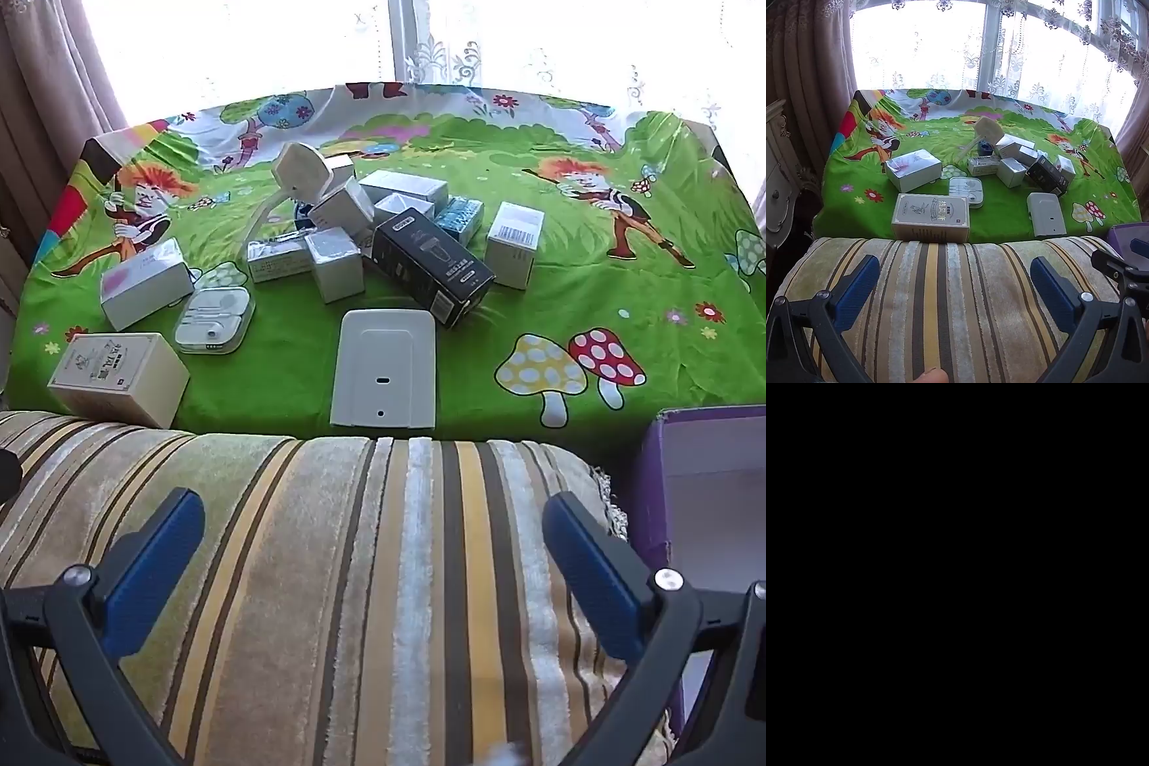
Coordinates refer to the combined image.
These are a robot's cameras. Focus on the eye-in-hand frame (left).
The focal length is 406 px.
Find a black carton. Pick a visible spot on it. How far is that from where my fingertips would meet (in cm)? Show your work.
Where the fingertips would meet: pixel (376, 483), depth ≈ 12.9 cm
Black carton: pixel (433, 267), depth ≈ 26.2 cm
Ahead = object depth - fingertip depth = 26.2 - 12.9 = 13.3 cm
Right of the fingertips ≈ 3.9 cm
Down from the fingertips ≈ -10.7 cm
Distance = sqrt(ahead^2 + right^2 + down^2) = sqrt(13.3^2 + 3.9^2 + (-10.7)^2) = 17.5 cm
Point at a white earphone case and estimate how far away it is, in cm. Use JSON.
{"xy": [213, 319], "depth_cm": 29.9}
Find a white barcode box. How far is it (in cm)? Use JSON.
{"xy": [515, 244], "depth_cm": 28.0}
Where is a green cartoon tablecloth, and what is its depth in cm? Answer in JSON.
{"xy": [663, 280], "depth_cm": 30.5}
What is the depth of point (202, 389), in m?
0.28
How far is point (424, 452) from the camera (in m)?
0.19
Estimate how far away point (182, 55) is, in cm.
54.8
